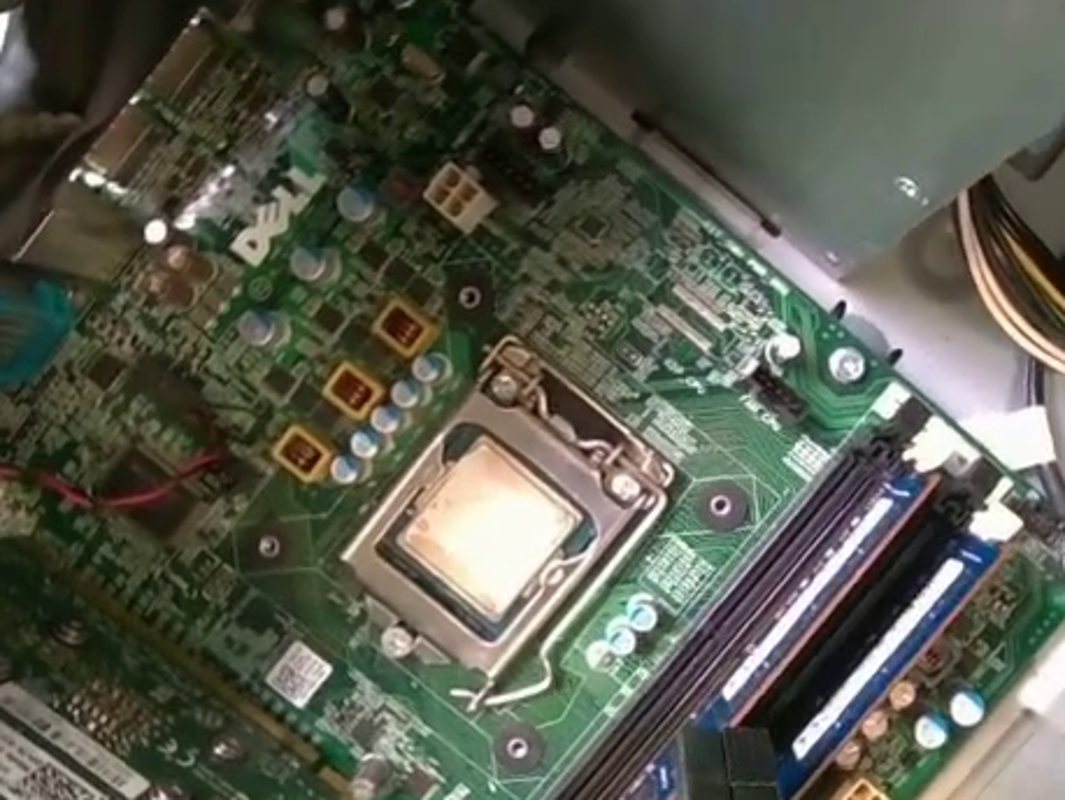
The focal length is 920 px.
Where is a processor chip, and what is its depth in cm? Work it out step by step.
Pixel: (489, 496)
Opposite edges: (444, 584), (531, 475)
Size in the image = √((531 - 444)² + (584 - 475)²) = 139 px
Real size ≈ 3.2 cm
Distance = focal length · real size / size in the image = 920 · 3.2 / 139 = 21.2 cm
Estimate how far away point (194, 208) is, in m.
0.211
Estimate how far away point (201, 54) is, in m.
0.207
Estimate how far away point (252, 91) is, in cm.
20.9
